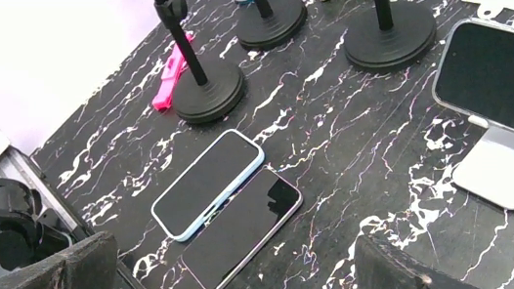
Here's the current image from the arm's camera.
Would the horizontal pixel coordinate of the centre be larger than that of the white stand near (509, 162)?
no

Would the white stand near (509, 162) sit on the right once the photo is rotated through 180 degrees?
no

